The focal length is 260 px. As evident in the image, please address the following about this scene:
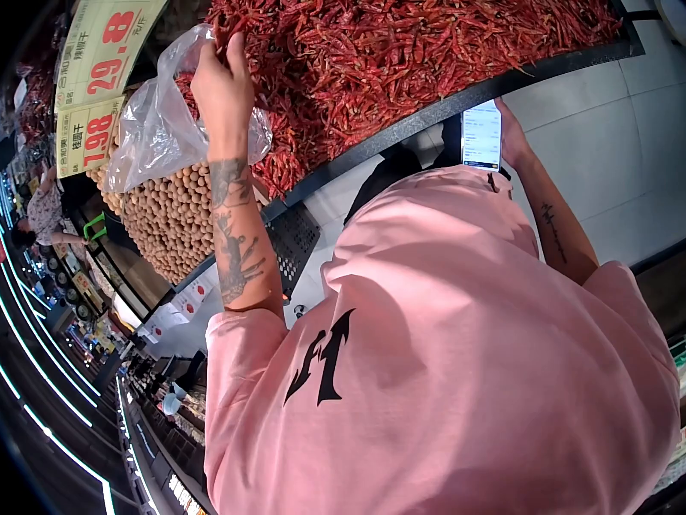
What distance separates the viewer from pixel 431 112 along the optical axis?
32.6 centimetres

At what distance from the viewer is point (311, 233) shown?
1.503 m

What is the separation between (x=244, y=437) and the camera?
17.1 cm

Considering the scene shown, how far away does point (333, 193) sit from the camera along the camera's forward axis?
5.121 ft

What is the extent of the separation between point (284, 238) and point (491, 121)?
1122 mm

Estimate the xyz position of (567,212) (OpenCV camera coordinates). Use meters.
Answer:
(0.335, -0.068, 0.283)

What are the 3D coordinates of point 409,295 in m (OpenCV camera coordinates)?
(0.057, 0.033, 0.220)

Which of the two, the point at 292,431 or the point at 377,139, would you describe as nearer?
the point at 292,431

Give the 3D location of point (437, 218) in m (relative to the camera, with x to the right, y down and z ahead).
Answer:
(0.104, -0.043, 0.276)

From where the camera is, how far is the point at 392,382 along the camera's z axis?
16.1 cm

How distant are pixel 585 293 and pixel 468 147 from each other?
359mm

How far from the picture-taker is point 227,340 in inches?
10.56

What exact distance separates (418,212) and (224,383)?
29.4 centimetres

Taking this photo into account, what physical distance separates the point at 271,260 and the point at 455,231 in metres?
0.224

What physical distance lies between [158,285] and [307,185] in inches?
94.79

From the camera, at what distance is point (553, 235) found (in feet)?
0.984

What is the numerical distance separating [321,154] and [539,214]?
382 millimetres

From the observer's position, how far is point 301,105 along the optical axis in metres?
0.342

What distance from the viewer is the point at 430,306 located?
199mm
